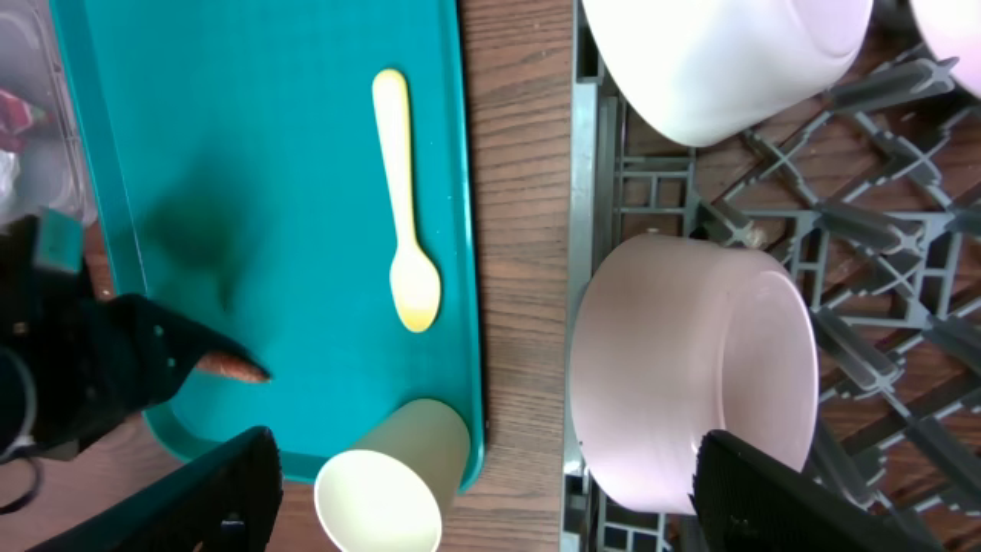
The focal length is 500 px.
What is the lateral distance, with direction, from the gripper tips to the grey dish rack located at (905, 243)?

right: 13.8cm

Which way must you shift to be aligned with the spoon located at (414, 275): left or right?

left

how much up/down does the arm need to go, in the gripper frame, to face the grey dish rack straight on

up: 1.3cm

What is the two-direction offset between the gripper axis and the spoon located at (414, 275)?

left: 4.6cm, down: 5.9cm

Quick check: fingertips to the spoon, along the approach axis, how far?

~21.2cm

